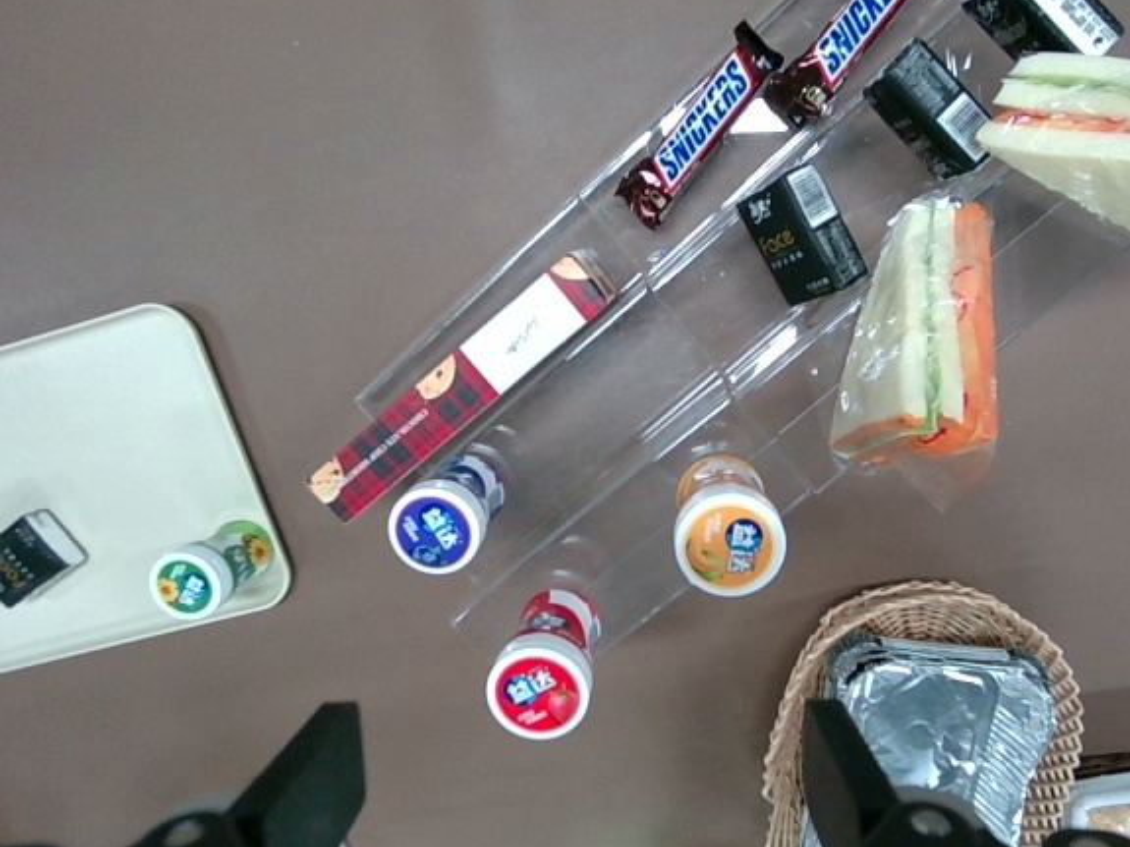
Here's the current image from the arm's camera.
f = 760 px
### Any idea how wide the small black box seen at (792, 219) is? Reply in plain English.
The width of the small black box seen at (792, 219) is 5.1 centimetres.

